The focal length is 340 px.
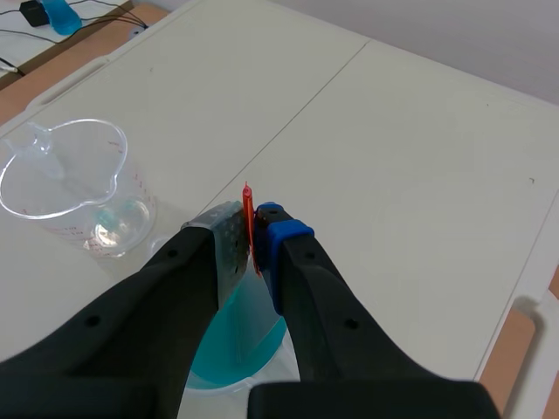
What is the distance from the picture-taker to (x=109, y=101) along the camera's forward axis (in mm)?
401

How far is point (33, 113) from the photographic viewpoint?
39.4cm

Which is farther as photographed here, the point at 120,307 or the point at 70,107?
the point at 70,107

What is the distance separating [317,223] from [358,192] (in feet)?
0.168

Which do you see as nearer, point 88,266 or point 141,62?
point 88,266

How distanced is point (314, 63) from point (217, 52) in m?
0.128

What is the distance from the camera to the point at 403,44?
1.850 feet

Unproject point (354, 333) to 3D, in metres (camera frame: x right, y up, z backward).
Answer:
(0.013, -0.023, -0.063)

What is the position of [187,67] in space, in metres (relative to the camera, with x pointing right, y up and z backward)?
(-0.122, 0.176, -0.427)

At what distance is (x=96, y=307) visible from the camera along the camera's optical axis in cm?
6.7

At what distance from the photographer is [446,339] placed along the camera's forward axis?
9.83 inches

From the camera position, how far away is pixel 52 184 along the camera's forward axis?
0.914 ft

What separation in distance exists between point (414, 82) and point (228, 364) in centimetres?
35.3

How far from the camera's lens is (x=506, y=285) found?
0.268 meters

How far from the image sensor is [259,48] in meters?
0.439

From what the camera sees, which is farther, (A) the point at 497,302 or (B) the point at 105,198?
(A) the point at 497,302

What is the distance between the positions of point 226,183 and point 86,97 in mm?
225

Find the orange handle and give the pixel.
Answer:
(248,209)
